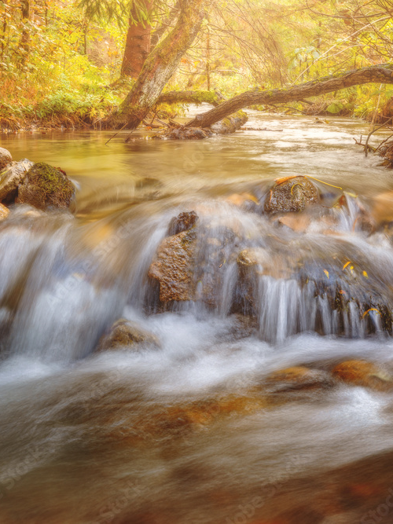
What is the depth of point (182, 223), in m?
4.672
